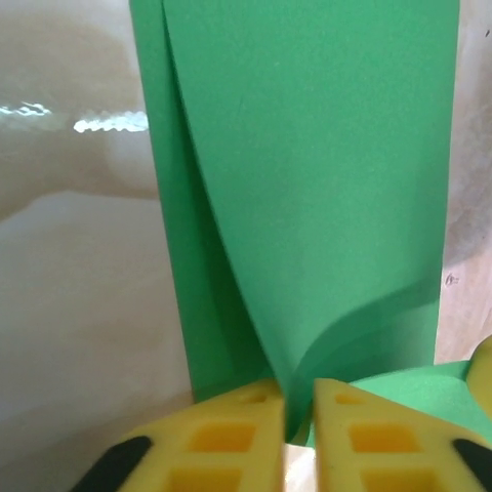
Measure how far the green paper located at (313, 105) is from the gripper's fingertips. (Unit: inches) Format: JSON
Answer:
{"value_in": 2.6}
